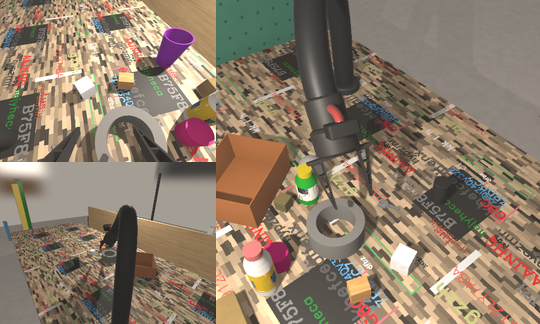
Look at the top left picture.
the block near [126, 81] left-right relation to gripper: Right.
fingertip-to-roll of tape distance: 8.1 cm.
sideways offset of the cup from fingertips: Right: 15.6 cm.
approach-axis distance from the fingertips to the cylinder near [194, 133]: 4.2 cm.
gripper move toward the cube near [85, 87]: Left: 4.7 cm, then up: 4.1 cm, then forward: 10.6 cm.
